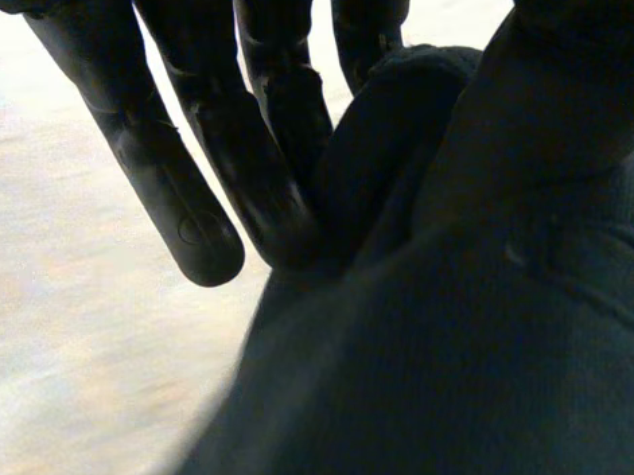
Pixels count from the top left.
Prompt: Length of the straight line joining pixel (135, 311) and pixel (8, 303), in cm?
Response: approximately 12.6 cm

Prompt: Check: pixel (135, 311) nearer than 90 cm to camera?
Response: yes

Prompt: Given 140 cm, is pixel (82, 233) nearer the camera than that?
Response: yes

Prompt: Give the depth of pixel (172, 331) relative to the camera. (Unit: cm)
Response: approximately 56.7 cm

